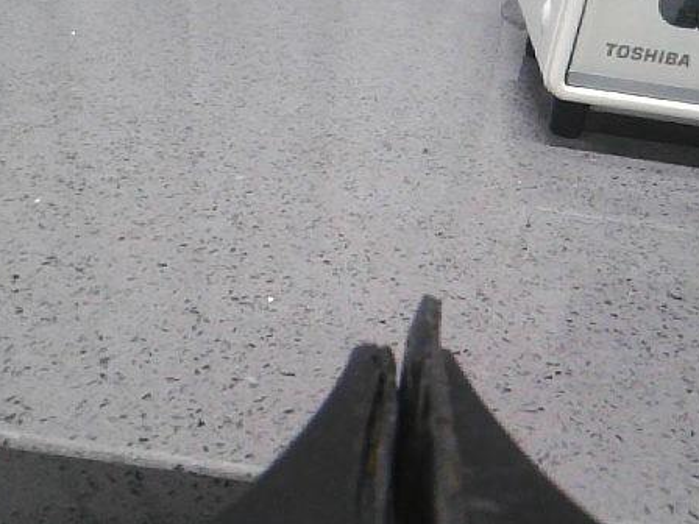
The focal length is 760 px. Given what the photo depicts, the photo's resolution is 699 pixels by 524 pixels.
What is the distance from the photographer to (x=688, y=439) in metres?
0.21

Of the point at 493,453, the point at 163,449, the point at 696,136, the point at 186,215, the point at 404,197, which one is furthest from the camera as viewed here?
the point at 696,136

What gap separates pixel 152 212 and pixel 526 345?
0.14 meters

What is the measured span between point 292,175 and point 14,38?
20.6 centimetres

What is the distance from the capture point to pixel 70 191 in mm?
293

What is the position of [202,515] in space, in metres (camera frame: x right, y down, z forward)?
(-0.035, 0.060, 0.190)

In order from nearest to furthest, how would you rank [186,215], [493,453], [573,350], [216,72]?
[493,453] < [573,350] < [186,215] < [216,72]

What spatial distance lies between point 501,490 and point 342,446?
0.062 ft

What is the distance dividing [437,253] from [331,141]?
0.335 feet

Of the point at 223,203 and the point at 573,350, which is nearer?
the point at 573,350

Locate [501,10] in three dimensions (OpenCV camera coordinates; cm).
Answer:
(12.8, -21.2, 63.0)

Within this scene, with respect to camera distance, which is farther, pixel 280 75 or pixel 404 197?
pixel 280 75

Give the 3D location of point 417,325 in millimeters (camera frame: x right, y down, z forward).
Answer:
(12, 11, 137)

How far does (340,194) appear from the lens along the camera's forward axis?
313 mm

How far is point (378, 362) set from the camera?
11.5cm

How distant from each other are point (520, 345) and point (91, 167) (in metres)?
0.18

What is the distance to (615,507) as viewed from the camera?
18.7 cm

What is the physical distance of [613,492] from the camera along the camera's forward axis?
0.19 metres

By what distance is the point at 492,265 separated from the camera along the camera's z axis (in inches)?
10.93

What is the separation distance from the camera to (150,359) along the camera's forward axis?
218 millimetres

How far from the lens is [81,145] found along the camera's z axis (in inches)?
12.82

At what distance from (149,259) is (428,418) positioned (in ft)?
0.59

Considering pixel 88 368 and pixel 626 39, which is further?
pixel 626 39
